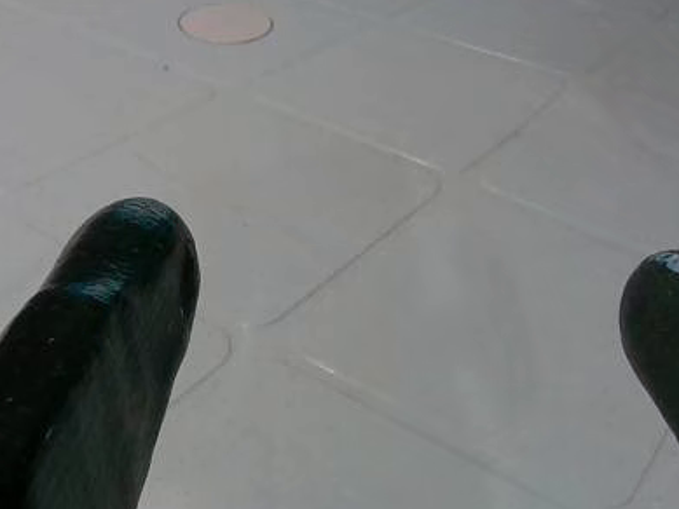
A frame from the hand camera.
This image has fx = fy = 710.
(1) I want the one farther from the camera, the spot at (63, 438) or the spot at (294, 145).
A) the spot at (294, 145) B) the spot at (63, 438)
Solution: A
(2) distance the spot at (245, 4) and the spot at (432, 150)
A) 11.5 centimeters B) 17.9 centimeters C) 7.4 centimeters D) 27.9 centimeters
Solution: B
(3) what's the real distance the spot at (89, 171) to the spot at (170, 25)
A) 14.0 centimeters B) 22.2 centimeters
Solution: A
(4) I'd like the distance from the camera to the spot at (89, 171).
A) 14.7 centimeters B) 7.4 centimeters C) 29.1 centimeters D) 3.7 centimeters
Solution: C
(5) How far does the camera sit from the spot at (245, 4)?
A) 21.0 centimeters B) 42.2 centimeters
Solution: B
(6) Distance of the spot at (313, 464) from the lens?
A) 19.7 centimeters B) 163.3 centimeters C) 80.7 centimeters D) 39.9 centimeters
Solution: A
